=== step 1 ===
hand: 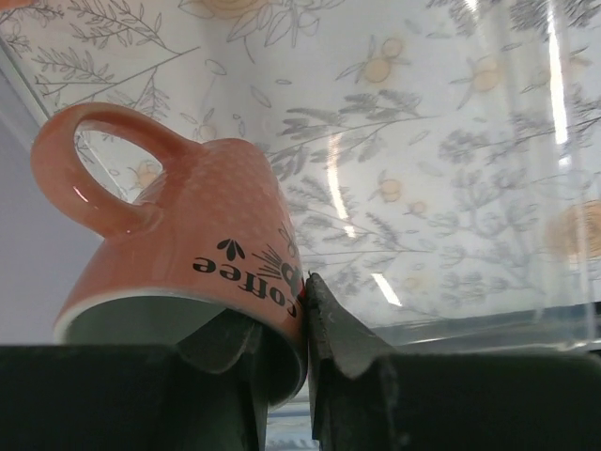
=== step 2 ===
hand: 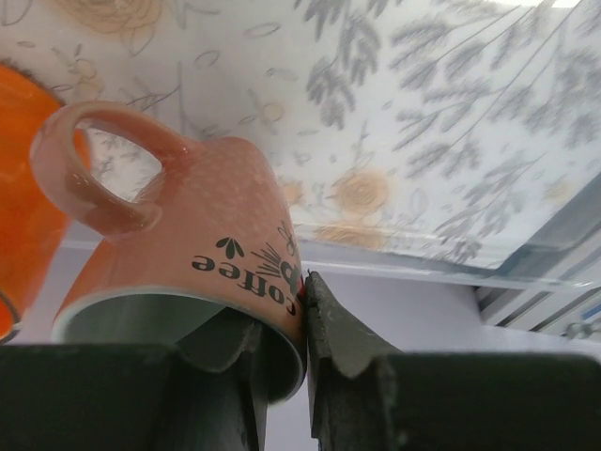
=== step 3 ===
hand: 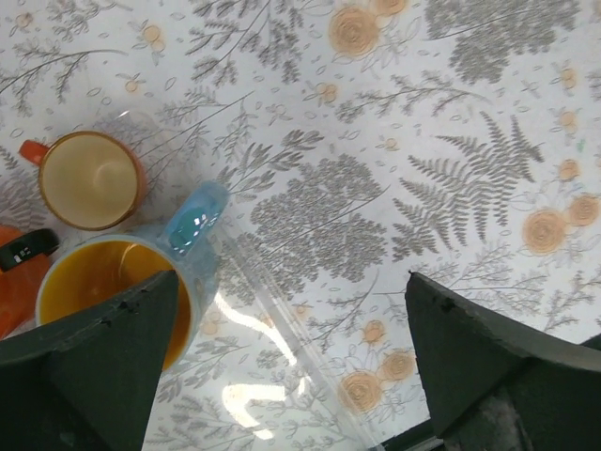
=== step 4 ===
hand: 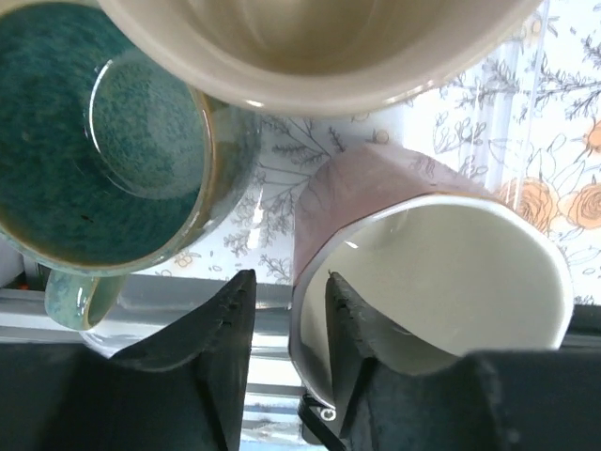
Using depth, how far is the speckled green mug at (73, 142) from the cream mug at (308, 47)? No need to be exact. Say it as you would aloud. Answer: Twelve centimetres
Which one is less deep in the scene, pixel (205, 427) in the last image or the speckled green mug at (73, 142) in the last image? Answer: Pixel (205, 427) in the last image
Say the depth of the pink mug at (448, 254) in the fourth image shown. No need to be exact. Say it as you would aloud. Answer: Eighteen centimetres
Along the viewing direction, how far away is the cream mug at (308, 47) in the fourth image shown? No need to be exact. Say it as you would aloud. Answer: Twenty centimetres
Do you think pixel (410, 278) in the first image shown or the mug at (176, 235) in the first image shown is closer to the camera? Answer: The mug at (176, 235) in the first image shown
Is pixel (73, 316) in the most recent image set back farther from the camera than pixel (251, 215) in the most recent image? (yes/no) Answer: No
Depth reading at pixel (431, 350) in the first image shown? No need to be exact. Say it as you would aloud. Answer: Twenty-seven centimetres
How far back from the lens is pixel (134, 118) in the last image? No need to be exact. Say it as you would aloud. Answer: Twenty centimetres
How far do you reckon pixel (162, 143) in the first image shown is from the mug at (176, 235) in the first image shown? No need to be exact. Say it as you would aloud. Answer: Four centimetres
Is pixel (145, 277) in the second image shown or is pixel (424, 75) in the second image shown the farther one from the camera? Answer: Pixel (424, 75) in the second image shown
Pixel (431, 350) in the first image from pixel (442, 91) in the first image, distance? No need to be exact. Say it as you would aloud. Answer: Seventeen centimetres
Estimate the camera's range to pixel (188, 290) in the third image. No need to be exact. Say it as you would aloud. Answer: Twenty-two centimetres
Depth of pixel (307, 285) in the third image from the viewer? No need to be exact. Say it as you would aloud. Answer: Thirty-four centimetres
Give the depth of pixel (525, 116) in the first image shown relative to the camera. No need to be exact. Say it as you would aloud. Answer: Nineteen centimetres
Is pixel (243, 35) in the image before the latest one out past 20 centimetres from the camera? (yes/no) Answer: Yes
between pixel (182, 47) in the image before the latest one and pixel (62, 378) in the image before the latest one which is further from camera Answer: Pixel (182, 47) in the image before the latest one
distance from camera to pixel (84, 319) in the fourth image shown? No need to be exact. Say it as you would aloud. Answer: Seventeen centimetres
